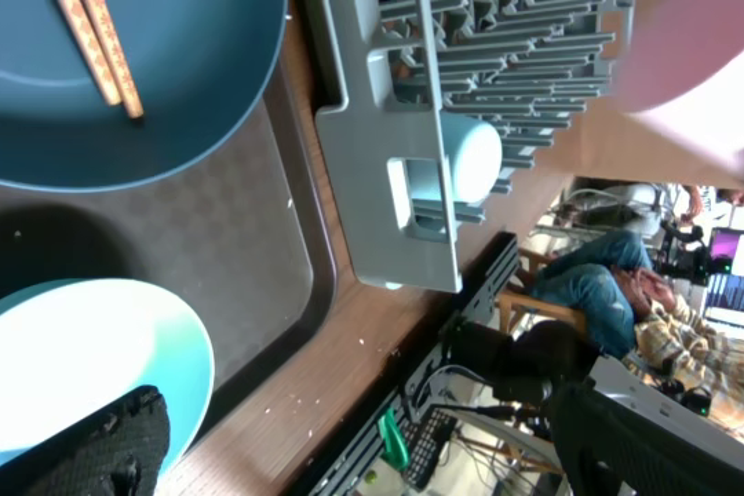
Q: Which way, and how far, should the hand shift sideways to be centered on the light blue cup at pixel (167, 363)? Round it.
A: left by 11 cm
Q: Give the vertical distance between the gripper's pointing direction and the blue plate at pixel (17, 126) in the hand-mounted camera view. Round it.
A: up by 4 cm
Q: Does the blue plate at pixel (17, 126) appear on the left or right relative to the tool tip?
A: left
